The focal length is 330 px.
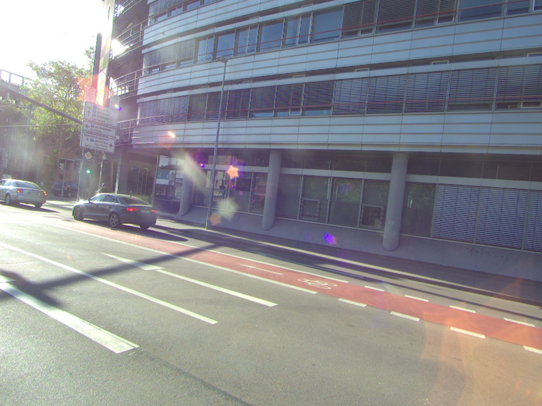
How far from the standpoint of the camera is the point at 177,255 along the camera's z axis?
9360 millimetres

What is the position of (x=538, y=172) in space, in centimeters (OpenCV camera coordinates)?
(982, -106, 1245)

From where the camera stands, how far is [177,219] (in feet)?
65.3

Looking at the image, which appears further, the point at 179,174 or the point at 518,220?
the point at 179,174

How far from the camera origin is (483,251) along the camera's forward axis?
501 inches

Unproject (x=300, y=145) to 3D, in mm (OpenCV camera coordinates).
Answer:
(1371, -2583, 15700)

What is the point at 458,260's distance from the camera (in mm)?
12725

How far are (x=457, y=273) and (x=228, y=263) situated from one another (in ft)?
28.6

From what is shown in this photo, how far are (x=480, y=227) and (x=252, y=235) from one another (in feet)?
32.5

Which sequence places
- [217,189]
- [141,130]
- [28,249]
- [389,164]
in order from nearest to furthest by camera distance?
[28,249] < [389,164] < [217,189] < [141,130]

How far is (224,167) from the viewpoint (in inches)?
756

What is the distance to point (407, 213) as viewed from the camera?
14404 mm

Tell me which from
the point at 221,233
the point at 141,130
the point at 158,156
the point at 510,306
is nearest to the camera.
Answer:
the point at 510,306

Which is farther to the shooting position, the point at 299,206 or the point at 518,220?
the point at 299,206

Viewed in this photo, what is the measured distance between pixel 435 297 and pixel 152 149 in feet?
62.2

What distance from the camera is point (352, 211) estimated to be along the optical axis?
1552cm

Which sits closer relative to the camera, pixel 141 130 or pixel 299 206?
pixel 299 206

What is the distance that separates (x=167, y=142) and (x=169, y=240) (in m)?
9.55

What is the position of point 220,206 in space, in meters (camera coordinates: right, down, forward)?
(-3.50, 0.22, 23.20)

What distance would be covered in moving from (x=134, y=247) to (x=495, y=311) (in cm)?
954

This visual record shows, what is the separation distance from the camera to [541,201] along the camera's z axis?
40.0ft

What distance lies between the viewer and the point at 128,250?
9.12m

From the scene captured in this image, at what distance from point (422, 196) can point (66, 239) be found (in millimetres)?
13316
